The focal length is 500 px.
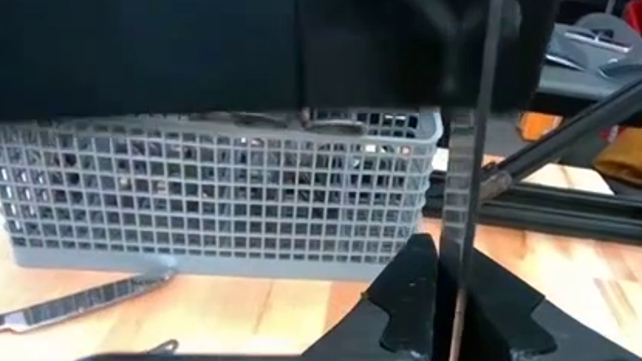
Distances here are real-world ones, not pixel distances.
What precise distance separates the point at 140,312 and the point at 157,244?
51 mm

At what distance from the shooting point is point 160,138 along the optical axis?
348 millimetres

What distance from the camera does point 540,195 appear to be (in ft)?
1.740

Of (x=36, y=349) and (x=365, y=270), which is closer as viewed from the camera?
(x=36, y=349)

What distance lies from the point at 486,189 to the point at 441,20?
1.437 ft

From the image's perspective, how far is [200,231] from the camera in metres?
0.385

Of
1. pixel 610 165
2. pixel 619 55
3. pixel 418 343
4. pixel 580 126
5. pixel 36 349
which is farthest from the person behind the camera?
pixel 610 165

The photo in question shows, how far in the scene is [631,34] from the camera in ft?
4.406

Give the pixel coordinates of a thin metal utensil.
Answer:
[460, 200]

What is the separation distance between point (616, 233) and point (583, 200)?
54 millimetres

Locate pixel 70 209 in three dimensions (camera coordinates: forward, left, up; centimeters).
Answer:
(37.6, 17.7, -2.1)

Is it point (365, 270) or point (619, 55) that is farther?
point (619, 55)

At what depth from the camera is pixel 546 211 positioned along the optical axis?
51.1 cm

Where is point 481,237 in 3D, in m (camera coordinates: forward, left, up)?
(0.480, -0.158, -0.056)

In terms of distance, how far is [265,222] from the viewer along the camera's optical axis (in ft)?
1.250

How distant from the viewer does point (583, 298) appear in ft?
1.343

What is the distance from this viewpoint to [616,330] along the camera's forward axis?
0.377 meters
